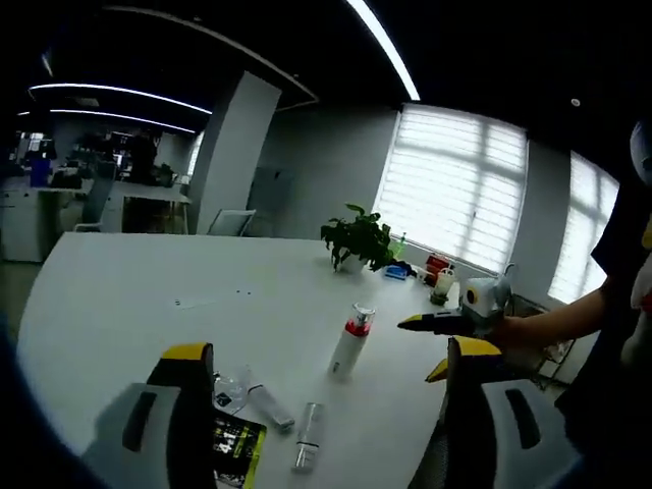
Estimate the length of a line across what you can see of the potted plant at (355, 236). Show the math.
Actual span ≈ 36.1 cm
Opposite edges: (322, 239), (389, 235)
Span in pixels = √((389 - 322)² + (239 - 235)²) = 67 px
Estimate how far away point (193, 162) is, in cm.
482.2
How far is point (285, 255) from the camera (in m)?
1.118
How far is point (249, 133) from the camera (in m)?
2.572
